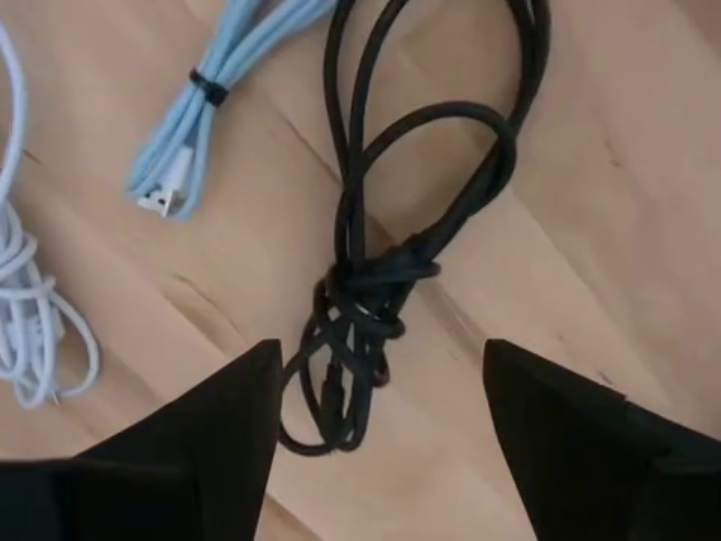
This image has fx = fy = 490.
I'd like the distance from the camera to the spot at (229, 113). (Unit: mm) No need to be exact. Say it as you would aloud. One hundred seventy-five millimetres.
depth from camera for the spot at (212, 119)
(Unit: mm) No need to be exact. Say it as you would aloud. One hundred seventy-seven millimetres.
From this vantage point, how far off is the spot at (502, 281), in mm? No need to be exact. Say it as you would aloud. One hundred ninety millimetres.
Taking depth into account, what's the distance between the spot at (502, 281) and the spot at (484, 260), in mm? No need to be exact. Say it as you would aloud. Eleven millimetres.
Say whether the spot at (3, 394) sits closer to the lens than the spot at (17, 271) does. Answer yes or no. No.
Depth to the spot at (484, 260), please. (Unit: mm) No need to be exact. Say it as you would aloud. One hundred eighty-seven millimetres.
Along the viewing direction, how far away is the spot at (487, 492), in mm? No need to be exact. Say it as you would aloud. Two hundred thirty millimetres.
How far is it from the spot at (487, 492) over to the spot at (3, 394), in mm? No need to be exact. Say it as you would aloud. Two hundred forty-one millimetres.
